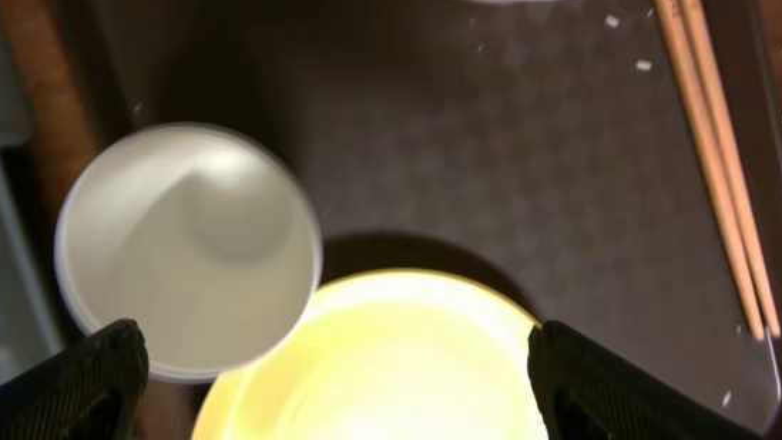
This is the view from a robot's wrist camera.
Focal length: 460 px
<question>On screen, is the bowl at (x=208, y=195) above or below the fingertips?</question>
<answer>above</answer>
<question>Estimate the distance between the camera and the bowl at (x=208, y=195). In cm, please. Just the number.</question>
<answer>20.9</answer>
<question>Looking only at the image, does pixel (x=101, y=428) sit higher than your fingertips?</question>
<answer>no</answer>
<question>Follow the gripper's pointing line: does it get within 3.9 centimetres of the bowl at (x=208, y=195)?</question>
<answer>no</answer>
